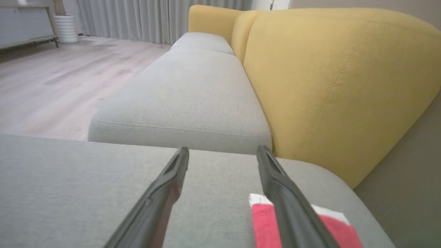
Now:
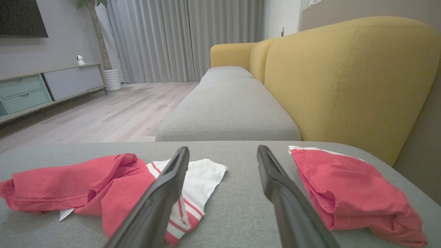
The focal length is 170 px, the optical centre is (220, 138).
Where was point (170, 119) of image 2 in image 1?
[110, 103]
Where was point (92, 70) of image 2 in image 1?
[38, 13]
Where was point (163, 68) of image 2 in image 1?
[132, 23]
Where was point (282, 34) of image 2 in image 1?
[271, 7]
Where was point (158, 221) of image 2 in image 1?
on the gripper
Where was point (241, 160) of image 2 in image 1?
[183, 201]
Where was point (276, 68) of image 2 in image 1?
[258, 49]
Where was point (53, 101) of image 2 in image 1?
out of view
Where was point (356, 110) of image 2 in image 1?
[340, 127]
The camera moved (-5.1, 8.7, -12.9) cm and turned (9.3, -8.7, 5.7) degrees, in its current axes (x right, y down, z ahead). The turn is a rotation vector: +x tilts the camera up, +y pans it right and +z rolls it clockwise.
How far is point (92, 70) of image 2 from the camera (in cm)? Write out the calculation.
Match in image 1: (38, 13)
Lens distortion: too large to triangulate
Depth by eye ≈ 246.1 cm
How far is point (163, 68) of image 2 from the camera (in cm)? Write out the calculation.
Match in image 1: (132, 23)
Lens distortion: small
Corrected for the turn = (132, 23) rotated by (-9.3, 8.7, -5.7) degrees = (160, 72)
Shift in y = 72 − 68 = 4 px, too small to triangulate
Depth by eye ≈ 359.1 cm
